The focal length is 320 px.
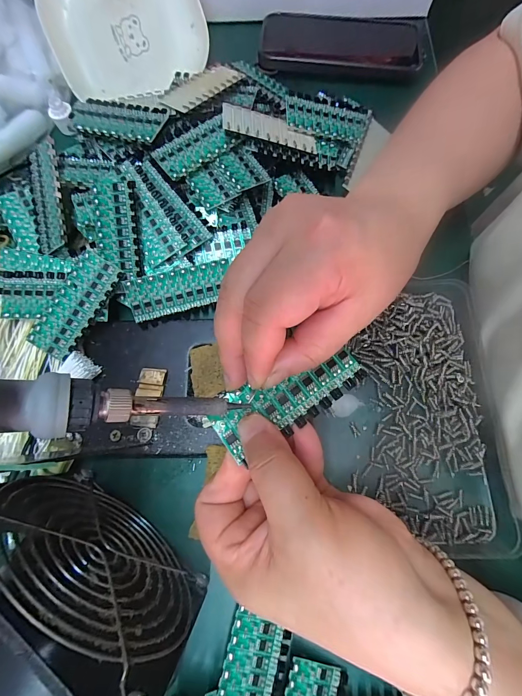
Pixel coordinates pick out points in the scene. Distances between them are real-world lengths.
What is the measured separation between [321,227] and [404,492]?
18.7 centimetres

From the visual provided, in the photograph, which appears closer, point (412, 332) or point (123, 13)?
point (412, 332)

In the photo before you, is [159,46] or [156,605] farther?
[159,46]

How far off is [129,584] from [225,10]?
0.497 meters

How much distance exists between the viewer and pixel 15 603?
0.107m

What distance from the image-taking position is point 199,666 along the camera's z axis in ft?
0.666

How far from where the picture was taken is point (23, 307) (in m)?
0.234

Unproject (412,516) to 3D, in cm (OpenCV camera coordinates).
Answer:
(10.0, 11.1, 21.1)

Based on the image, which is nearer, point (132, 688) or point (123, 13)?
point (132, 688)

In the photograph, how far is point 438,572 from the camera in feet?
0.430

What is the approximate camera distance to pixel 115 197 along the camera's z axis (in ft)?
0.756

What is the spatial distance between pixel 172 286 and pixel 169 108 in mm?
153

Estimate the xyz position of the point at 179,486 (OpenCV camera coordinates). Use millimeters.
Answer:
(-57, 97, 225)

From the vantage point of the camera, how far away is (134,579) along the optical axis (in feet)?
0.513

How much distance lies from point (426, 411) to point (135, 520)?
0.210 metres

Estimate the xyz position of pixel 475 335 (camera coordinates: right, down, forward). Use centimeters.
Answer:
(15.1, -0.9, 22.5)

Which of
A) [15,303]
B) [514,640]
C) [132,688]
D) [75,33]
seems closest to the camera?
[132,688]

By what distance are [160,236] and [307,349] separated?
0.513 ft

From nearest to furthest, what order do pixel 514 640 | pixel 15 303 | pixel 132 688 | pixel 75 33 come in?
pixel 132 688, pixel 514 640, pixel 15 303, pixel 75 33

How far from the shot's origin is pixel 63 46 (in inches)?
11.26

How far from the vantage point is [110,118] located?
0.257m

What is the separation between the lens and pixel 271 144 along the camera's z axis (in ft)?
0.845

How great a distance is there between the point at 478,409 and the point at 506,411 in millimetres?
26
